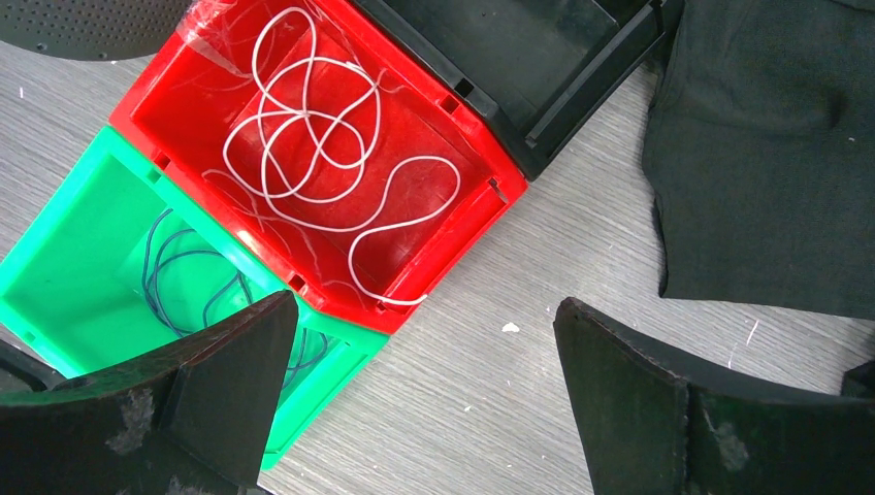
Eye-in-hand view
Operator: How far sideways must you move the gripper to be aligned with the black cloth @ x=764, y=155 (cm)? Return JSON. Use signs: + is right.
Robot: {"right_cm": 20.0}
Operator: The red bin @ x=464, y=232, left or right of the fingertips, and how much (cm)? Return JSON. Positive means right.
Robot: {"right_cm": 2.2}
Operator: Can you tell how far the green bin @ x=62, y=237 is from the camera (cm)? Return JSON.
Robot: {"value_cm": 23.7}
Operator: Does aligning the hand with the green bin @ x=62, y=237 involve moving right? Return JSON.
Robot: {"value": false}
Operator: Question for the scene: gripper goes 8 cm ahead in its facing direction — is the black cloth @ x=764, y=155 still beyond it? Return JSON.
Robot: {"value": true}
